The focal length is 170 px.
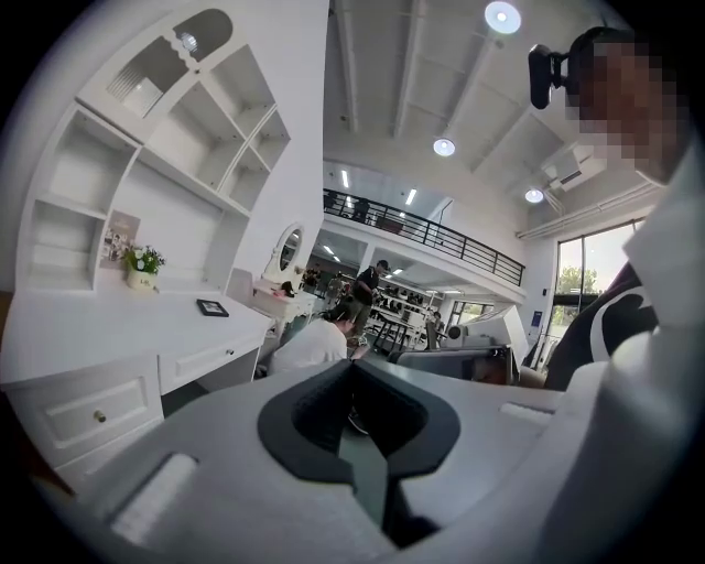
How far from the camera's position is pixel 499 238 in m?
4.550

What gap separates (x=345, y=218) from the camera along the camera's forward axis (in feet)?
15.629

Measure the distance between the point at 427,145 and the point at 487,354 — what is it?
21.775 ft

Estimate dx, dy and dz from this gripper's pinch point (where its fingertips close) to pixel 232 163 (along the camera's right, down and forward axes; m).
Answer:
(-0.608, -0.639, 0.516)

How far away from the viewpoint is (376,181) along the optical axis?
16.958ft

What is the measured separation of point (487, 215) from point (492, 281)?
89.96 inches

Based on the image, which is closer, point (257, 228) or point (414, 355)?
point (414, 355)

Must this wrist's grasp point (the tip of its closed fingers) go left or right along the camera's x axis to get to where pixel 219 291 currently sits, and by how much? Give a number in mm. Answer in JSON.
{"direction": "left", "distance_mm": 856}

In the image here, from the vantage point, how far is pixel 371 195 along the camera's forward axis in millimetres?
5301

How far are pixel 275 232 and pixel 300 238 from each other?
57.3 cm

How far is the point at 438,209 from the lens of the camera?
5.289 meters

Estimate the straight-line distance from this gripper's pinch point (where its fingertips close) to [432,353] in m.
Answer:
0.056

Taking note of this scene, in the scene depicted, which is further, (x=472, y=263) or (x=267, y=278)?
(x=472, y=263)

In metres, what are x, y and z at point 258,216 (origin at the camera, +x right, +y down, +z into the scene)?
(-0.851, -0.575, 1.336)

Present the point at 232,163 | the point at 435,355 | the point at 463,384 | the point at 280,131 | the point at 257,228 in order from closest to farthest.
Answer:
the point at 463,384 → the point at 435,355 → the point at 232,163 → the point at 280,131 → the point at 257,228

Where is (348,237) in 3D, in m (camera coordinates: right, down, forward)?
(-0.111, -1.263, 4.833)

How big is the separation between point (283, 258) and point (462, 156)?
241.29 inches

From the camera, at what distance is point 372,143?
4610 millimetres

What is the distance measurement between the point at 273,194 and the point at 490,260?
6.114 metres

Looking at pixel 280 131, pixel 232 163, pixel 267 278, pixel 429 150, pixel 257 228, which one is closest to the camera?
pixel 232 163

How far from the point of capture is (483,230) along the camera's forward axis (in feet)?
15.150

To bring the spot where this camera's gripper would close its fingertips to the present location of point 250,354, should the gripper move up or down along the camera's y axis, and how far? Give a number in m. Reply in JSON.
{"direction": "down", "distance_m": 0.397}

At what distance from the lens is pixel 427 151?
4.406 meters

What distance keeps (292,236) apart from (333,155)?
14.612 ft

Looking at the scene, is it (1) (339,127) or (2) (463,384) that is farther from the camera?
(1) (339,127)

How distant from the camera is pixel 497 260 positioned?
4505mm

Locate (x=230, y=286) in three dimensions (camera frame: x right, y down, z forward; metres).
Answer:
(-1.041, 0.061, 1.239)
